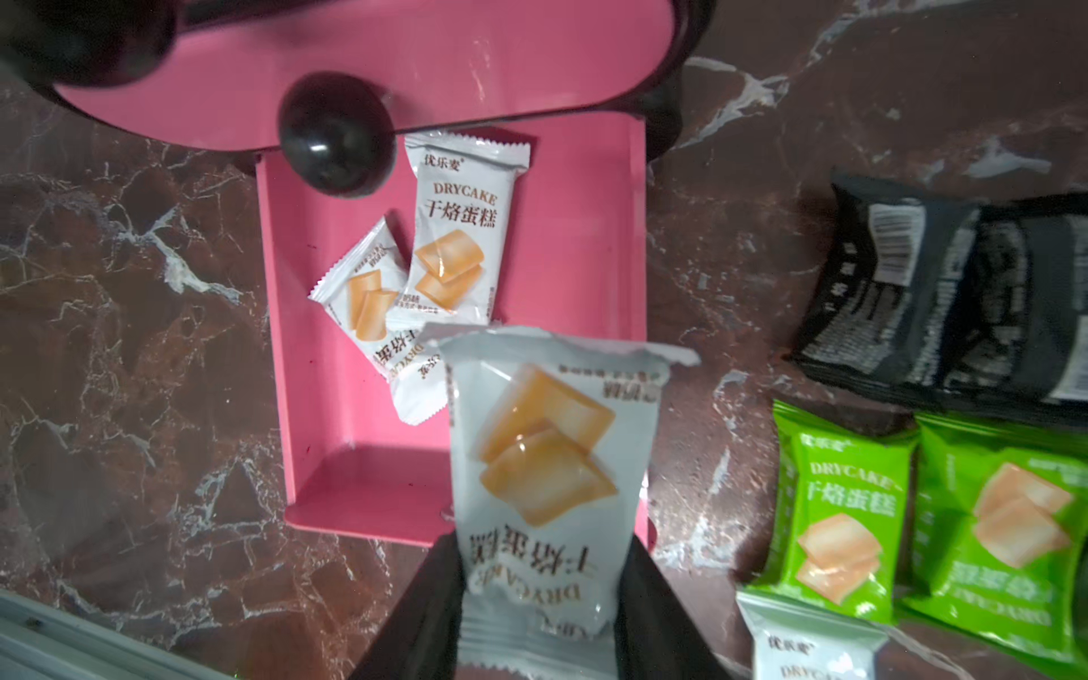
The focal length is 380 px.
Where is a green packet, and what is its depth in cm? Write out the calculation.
Position in the image: (844, 473)
Edge pixels: (820, 607), (844, 429)
Size in the image = sqrt((844 - 820)**2 + (607 - 429)**2) = 180 px
Real size ~ 6.7 cm
Distance = focal length * real size / size in the image = 380 * 6.7 / 180 = 14.1 cm
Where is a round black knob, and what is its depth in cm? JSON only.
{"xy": [338, 140], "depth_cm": 10.1}
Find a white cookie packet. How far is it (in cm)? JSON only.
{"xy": [360, 287], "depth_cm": 18.6}
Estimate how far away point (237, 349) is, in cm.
24.4
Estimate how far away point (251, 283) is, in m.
0.24
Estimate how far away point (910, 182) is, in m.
0.15
